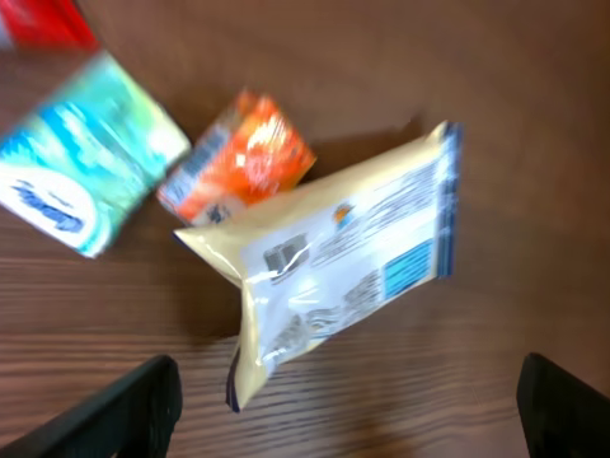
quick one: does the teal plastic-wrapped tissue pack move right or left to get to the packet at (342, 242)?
right
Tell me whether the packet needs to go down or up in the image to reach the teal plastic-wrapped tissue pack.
up
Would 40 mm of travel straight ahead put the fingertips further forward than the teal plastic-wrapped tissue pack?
no
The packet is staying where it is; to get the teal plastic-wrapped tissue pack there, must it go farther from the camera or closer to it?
farther
